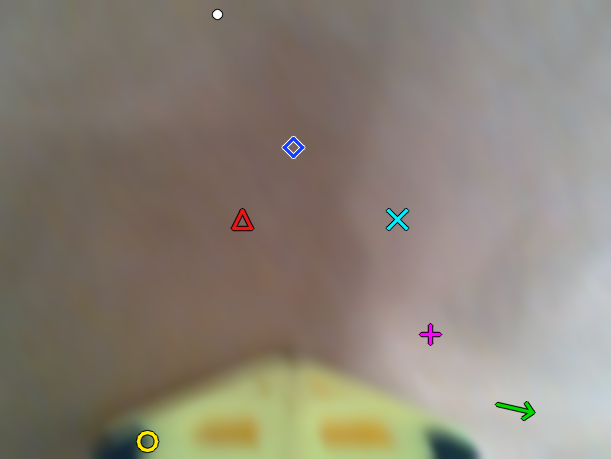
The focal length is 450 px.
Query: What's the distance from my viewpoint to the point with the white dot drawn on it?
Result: 72 millimeters
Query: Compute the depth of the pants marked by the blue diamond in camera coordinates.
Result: 81 millimeters
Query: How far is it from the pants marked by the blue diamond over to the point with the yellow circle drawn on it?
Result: 52 millimeters
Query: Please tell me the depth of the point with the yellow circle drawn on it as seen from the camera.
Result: 61 millimeters
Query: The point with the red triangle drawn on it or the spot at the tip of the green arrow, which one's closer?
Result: the point with the red triangle drawn on it
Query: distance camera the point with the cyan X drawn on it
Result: 91 millimeters
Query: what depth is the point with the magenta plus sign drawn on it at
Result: 100 millimeters
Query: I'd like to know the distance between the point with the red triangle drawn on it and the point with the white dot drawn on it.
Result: 35 millimeters
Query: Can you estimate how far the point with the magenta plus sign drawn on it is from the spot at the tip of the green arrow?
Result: 38 millimeters
